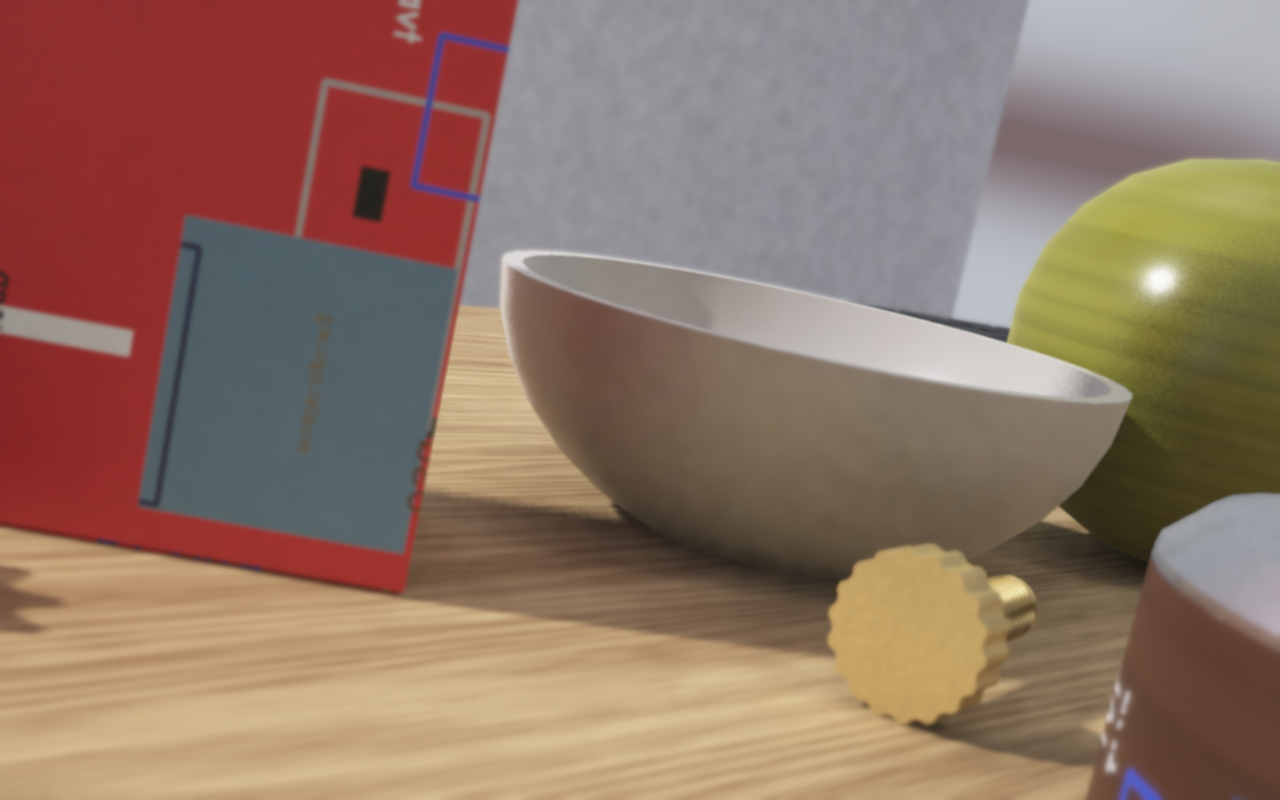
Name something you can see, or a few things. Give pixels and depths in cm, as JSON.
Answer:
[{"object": "bolt", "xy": [925, 631], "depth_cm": 18.4}]

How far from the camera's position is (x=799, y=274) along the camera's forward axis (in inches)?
193.99

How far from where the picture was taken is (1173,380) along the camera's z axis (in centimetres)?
26.6

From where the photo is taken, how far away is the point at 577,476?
0.275 m

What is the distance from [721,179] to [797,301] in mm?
4351

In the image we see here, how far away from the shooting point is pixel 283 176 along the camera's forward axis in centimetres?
18.3

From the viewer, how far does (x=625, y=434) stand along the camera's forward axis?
0.738ft

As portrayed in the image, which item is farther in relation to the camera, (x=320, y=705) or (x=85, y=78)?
(x=85, y=78)

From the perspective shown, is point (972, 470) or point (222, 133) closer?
point (222, 133)

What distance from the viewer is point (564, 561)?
0.223 meters

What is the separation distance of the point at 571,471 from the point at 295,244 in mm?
101

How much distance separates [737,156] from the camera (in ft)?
15.179

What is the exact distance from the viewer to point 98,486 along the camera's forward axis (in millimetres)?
187

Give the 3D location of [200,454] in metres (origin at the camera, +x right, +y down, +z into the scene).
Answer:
(-0.049, 0.006, 0.188)

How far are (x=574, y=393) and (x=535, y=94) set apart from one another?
3950 millimetres

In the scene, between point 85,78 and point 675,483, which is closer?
point 85,78

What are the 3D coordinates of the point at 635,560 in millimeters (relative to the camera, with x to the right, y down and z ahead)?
(-1, 22, 231)
